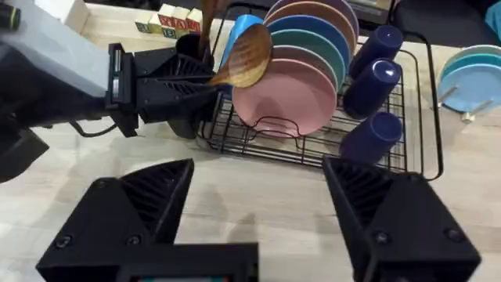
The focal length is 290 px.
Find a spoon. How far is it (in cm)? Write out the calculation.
Pixel: (243, 57)
Edges: (232, 85), (267, 30)
Apparent size = sqrt((267 - 232)^2 + (85 - 30)^2) = 65 px
Physical size: about 7.3 cm
Depth = focal length * physical size / apparent size = 290 * 7.3 / 65 = 32.6 cm
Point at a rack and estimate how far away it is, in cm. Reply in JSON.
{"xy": [314, 149], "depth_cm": 54.8}
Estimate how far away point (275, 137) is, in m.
0.55
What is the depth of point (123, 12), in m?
0.66
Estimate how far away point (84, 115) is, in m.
0.33
